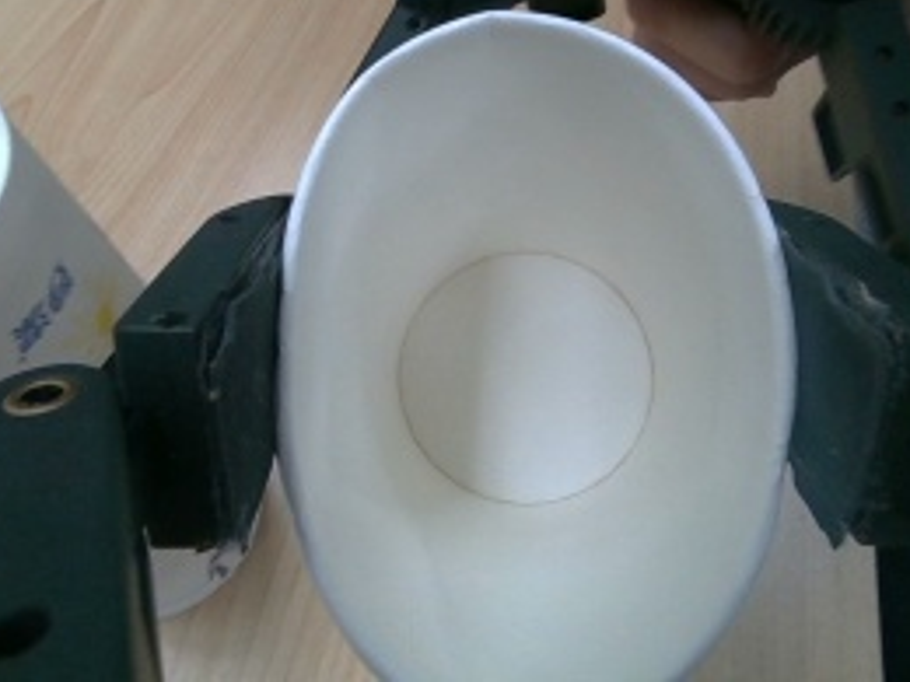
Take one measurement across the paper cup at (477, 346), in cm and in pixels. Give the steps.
Actual size ≈ 6.1 cm
Endpoints: (281, 346), (792, 346)
Apparent size = 792 − 281 = 511 px
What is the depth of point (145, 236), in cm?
31.2
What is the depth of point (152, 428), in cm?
7.4
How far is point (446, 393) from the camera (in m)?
0.12
